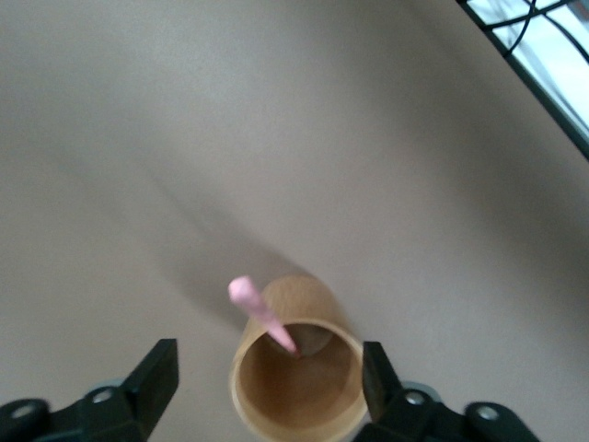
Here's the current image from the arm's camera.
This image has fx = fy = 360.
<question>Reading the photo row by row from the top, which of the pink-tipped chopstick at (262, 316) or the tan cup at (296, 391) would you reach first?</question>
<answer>the pink-tipped chopstick</answer>
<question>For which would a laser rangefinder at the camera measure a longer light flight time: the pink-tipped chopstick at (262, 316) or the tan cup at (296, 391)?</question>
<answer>the tan cup</answer>
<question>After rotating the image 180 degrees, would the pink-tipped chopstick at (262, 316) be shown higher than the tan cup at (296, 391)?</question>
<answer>no</answer>
